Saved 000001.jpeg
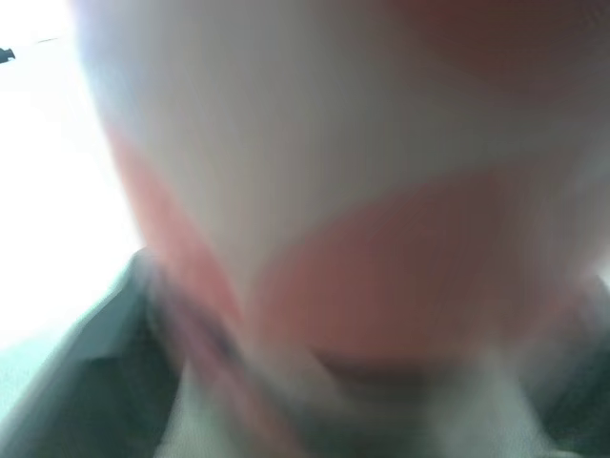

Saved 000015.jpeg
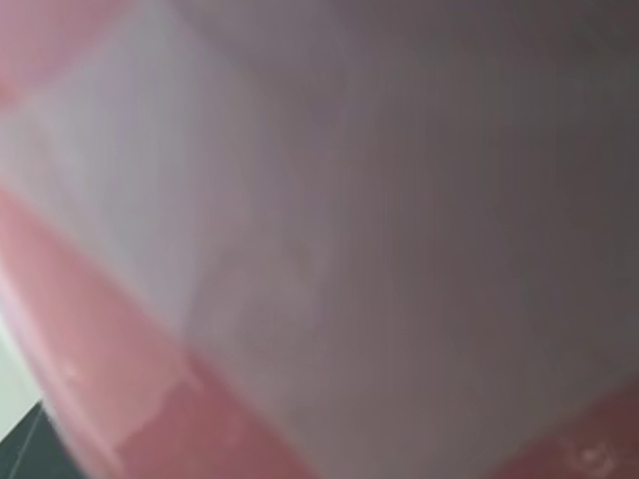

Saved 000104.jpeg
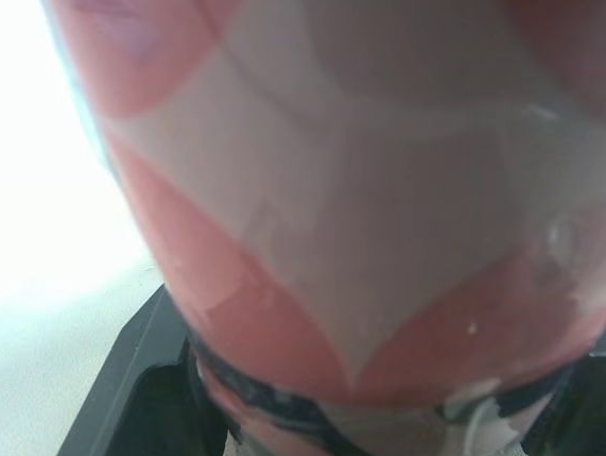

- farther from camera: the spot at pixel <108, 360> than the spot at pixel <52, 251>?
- no
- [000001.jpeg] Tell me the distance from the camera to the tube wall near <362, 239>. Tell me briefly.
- The depth is 3.3 in.
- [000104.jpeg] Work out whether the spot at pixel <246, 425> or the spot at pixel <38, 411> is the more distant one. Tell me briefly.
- The spot at pixel <38, 411> is more distant.
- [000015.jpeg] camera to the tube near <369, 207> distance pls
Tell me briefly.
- Around 2.1 in.
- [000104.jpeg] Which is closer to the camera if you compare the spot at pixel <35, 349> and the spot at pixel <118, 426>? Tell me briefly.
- That would be the spot at pixel <118, 426>.
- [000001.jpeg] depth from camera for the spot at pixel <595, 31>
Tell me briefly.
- Estimated at 4.3 in.
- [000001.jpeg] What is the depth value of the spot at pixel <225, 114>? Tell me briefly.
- Roughly 3.6 in.
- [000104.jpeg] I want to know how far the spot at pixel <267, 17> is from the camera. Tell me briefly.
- Maybe 1.8 in.
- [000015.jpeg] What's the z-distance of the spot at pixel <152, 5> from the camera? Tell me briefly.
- It's 2.2 in away.
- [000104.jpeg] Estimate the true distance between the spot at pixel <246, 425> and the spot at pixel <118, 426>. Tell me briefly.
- About 0.7 in.
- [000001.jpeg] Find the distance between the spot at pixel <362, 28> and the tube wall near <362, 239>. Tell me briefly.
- My estimate is 2.0 in.
